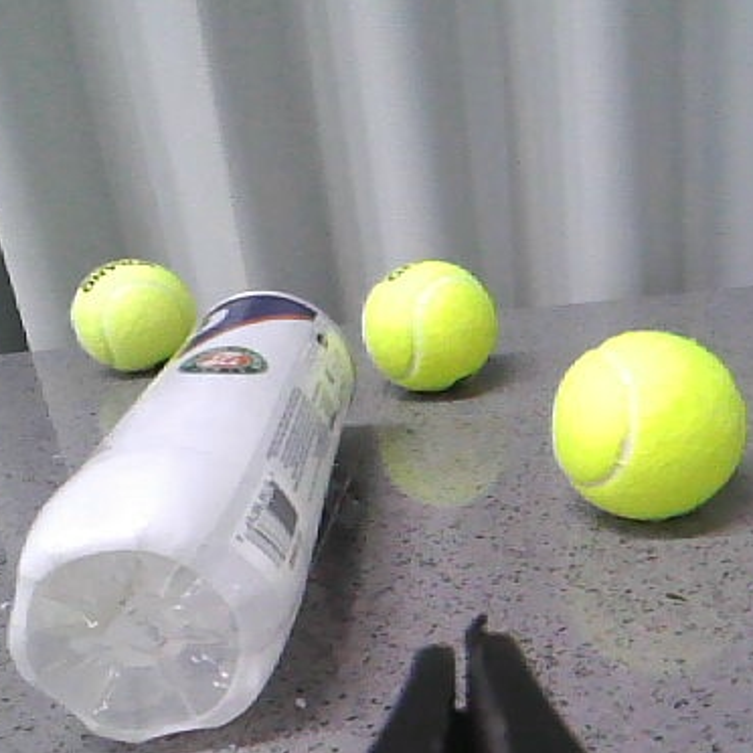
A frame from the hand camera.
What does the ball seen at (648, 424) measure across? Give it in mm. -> 67 mm.
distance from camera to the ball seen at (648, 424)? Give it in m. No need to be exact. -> 0.33 m.
